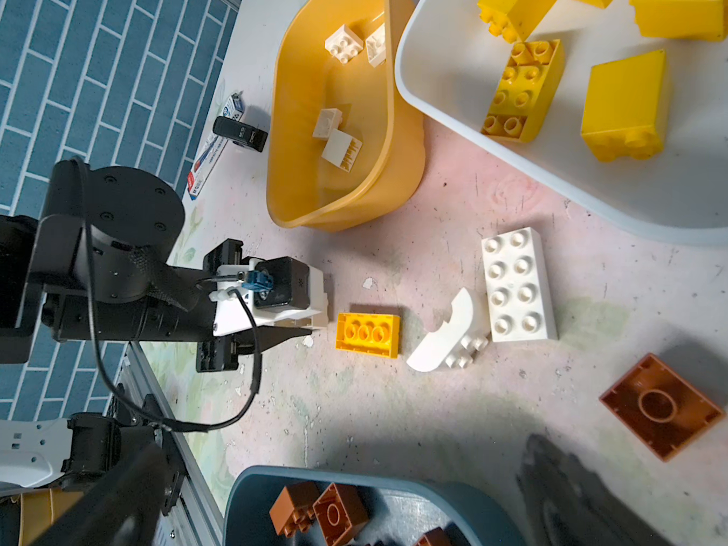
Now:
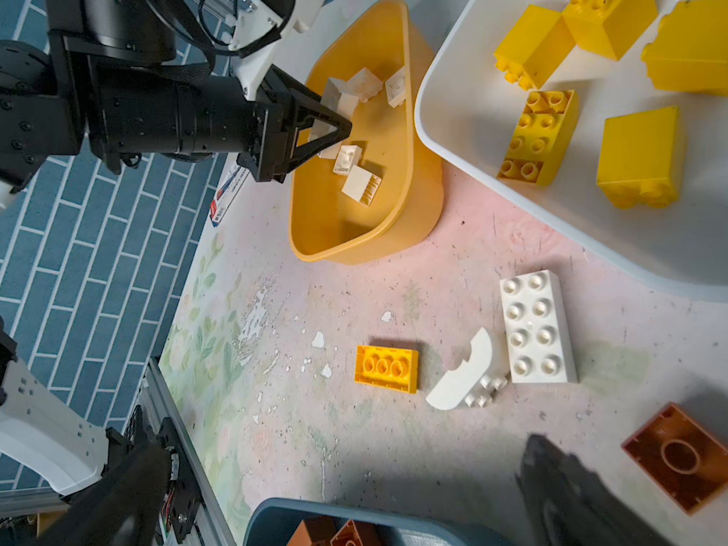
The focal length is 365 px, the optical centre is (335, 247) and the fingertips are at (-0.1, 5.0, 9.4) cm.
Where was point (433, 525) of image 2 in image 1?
[414, 485]
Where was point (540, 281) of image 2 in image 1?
[521, 239]
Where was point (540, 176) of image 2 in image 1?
[523, 131]
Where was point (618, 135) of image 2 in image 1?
[604, 83]
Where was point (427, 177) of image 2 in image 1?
[409, 138]
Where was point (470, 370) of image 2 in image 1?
[451, 331]
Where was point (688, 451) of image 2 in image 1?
[665, 400]
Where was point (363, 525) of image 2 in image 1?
[345, 488]
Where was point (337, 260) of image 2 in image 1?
[317, 227]
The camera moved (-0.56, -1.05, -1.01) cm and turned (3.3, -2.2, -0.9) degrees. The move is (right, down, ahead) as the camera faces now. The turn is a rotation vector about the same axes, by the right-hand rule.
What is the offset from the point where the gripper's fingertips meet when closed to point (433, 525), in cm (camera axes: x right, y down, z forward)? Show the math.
Same point in image 1: (414, 485)
Lens distortion: small
Without the rotation = (414, 485) rotated by (-3.3, 2.2, 0.9) degrees = (428, 520)
Disparity in x = 428 - 433 = -5 px, too small to triangulate
Depth ~ 19.7 cm
Right of the camera ~ 5.2 cm
Down from the camera ~ 14.0 cm
Offset = (right, down, depth) - fingertips = (5.2, 14.0, 19.7) - (-0.1, 5.0, 9.4) = (5.3, 9.0, 10.3) cm
Between the fingers? no
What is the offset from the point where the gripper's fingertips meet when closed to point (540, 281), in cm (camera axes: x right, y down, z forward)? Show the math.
Same point in image 1: (521, 239)
Lens distortion: small, but non-square pixels can throw off triangulation
Depth ~ 22.9 cm
Right of the camera = (x - centre x) * depth / focal length = (540 - 335) * 22.9 / 365 = 12.9 cm
Down from the camera = (y - centre y) * depth / focal length = (281 - 247) * 22.9 / 365 = 2.1 cm
Offset = (right, down, depth) - fingertips = (12.9, 2.1, 22.9) - (-0.1, 5.0, 9.4) = (13.0, -2.9, 13.5) cm
Between the fingers? no
